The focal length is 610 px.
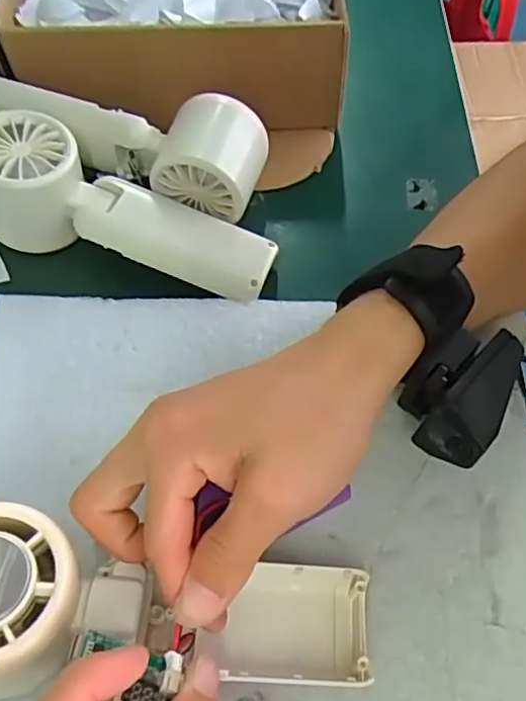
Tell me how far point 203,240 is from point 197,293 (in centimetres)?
2.9

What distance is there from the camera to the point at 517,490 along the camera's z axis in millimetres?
272

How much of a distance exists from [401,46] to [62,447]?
1.276 feet

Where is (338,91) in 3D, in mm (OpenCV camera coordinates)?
(47, -160, 380)

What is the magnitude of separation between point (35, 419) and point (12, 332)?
0.168 feet

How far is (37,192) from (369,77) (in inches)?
10.23

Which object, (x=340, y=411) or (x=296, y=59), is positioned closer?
(x=340, y=411)

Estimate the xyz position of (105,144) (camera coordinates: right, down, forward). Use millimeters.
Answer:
(-88, -116, 355)

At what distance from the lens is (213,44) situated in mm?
355

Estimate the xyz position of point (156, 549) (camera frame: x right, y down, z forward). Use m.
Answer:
(-0.037, 0.069, 0.214)

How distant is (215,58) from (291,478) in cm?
26.8

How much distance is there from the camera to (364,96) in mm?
432

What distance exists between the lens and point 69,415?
29.7cm

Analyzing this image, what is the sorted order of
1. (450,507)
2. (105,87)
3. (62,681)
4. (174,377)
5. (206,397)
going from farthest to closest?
(105,87)
(174,377)
(450,507)
(206,397)
(62,681)

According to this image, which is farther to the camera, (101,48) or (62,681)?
(101,48)

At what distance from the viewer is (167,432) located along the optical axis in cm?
21.0

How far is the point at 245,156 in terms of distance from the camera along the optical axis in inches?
13.37

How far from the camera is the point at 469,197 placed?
31.0cm

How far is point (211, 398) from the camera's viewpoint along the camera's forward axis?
0.697 feet

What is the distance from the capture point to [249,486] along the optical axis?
0.666 feet

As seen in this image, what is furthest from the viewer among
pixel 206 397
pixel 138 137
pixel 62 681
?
pixel 138 137

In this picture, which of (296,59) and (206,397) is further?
(296,59)

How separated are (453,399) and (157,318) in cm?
15.6
